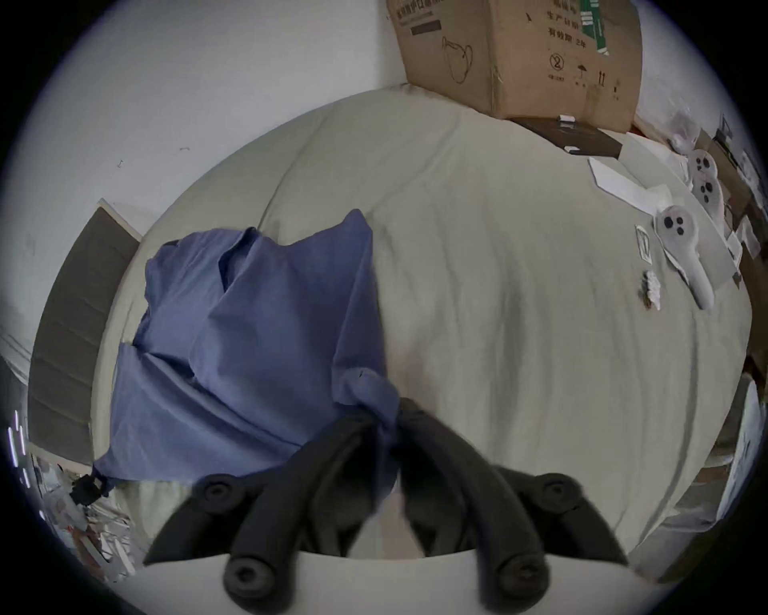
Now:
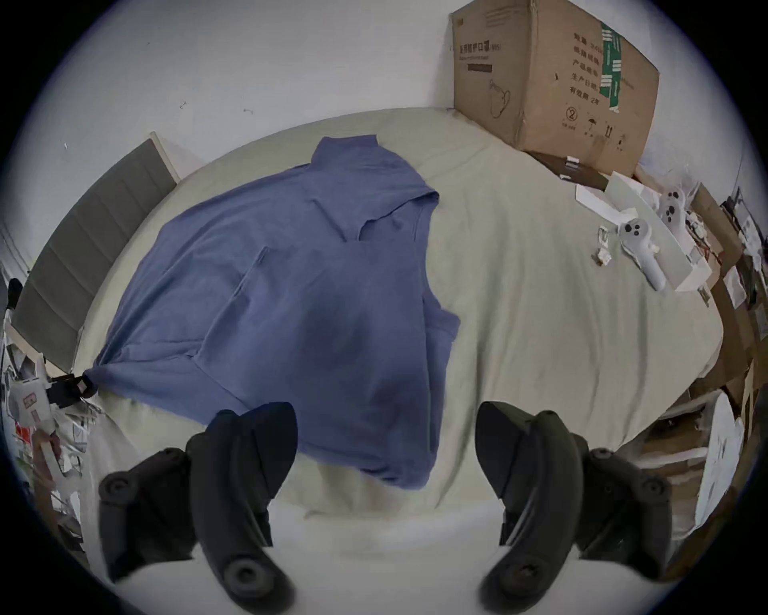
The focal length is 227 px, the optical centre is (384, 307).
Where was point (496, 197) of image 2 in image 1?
[491, 213]
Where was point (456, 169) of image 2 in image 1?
[422, 173]
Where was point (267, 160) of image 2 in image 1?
[203, 208]
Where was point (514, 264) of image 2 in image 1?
[536, 367]
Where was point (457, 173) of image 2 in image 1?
[425, 180]
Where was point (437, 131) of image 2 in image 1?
[390, 117]
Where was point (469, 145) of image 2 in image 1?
[435, 127]
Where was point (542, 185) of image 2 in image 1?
[549, 170]
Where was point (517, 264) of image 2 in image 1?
[540, 364]
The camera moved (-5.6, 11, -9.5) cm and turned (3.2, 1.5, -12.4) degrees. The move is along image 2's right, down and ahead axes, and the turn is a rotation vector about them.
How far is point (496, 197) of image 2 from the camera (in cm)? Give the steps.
In image 1: (491, 213)
Lens distortion: too large to triangulate
Estimated depth ≈ 28.4 cm
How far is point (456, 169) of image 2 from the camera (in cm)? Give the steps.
In image 1: (422, 173)
Lens distortion: too large to triangulate
Estimated depth ≈ 33.5 cm
